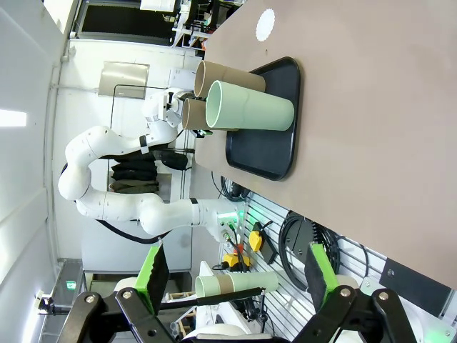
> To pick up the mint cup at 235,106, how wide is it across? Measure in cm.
About 7.4 cm across.
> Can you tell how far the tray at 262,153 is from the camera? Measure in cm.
About 61.0 cm from the camera.
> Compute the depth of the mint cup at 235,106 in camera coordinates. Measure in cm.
Roughly 43.4 cm from the viewpoint.
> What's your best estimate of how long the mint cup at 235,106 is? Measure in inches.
About 6.8 in, I think.
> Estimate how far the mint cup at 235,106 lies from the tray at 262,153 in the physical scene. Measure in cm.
That's roughly 19.8 cm.
